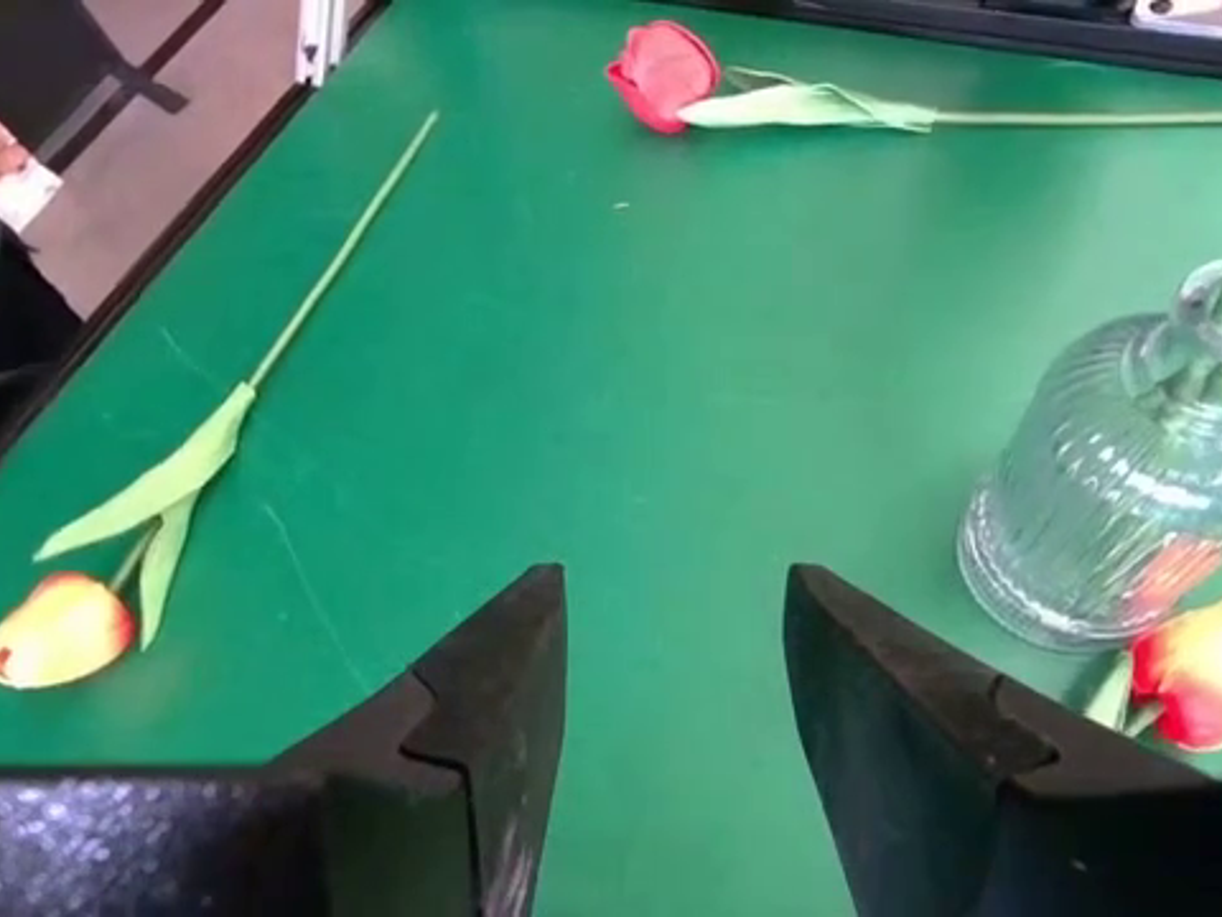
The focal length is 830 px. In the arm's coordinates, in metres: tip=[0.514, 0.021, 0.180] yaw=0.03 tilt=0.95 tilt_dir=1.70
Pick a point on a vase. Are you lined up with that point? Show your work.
Vase: at (1136, 497)
Where the gripper would land if lowered vertically: (706, 831)
Error right in the picture ≈ 0.108 m
Error up in the picture ≈ 0.057 m
Picture right, in the arm's axes = (cos(yaw), sin(yaw)) = (cos(0.03), sin(0.03)) = (1.000, 0.030)
Picture up, in the arm's axes = (-sin(yaw), cos(yaw)) = (-0.030, 1.000)
Move = error right · picture right + error up · picture up = 0.108 · (1.000, 0.030) + 0.057 · (-0.030, 1.000) = (0.106, 0.060) m
Goal = tip + move = (0.514, 0.021) + (0.106, 0.060) = (0.620, 0.081) m
Distance to move = √(0.106² + 0.060²) = 0.122 m
Lined up (within 0.02 m)? 0.122 ≥ 0.02, so no
